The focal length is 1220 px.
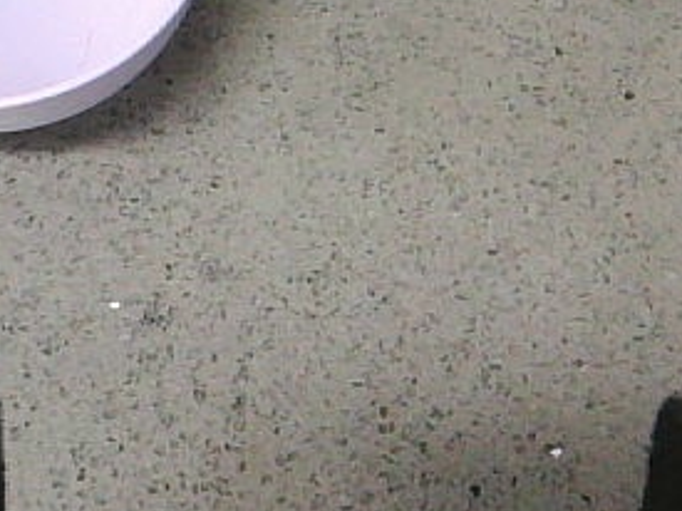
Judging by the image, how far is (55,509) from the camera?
341 mm

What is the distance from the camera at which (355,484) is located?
1.144ft

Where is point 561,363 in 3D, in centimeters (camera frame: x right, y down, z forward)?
(6.5, 3.2, 36.5)

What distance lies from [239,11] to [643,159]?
13.9 cm

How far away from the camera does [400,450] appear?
353mm

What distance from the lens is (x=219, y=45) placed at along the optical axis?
15.48 inches

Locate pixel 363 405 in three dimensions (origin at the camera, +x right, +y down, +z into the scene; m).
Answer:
(0.006, 0.043, 0.357)

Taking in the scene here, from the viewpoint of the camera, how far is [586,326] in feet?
1.212

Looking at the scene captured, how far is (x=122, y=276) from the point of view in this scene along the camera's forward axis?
36.5cm

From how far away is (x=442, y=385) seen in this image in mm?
360

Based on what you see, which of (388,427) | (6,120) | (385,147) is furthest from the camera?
(385,147)

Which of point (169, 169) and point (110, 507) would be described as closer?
point (110, 507)

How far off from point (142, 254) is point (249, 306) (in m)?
0.036

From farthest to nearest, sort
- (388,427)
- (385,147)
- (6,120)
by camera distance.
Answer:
1. (385,147)
2. (388,427)
3. (6,120)

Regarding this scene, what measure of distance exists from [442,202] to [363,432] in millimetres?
76

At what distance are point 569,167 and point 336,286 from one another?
0.277ft

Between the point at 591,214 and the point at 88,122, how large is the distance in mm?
159

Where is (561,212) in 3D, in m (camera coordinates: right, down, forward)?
(0.068, -0.014, 0.382)

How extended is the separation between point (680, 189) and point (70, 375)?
19.5 cm

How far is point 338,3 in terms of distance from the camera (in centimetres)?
40.3

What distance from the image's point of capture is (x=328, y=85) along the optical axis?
15.43 inches

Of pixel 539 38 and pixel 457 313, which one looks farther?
pixel 539 38

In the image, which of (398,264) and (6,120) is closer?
(6,120)
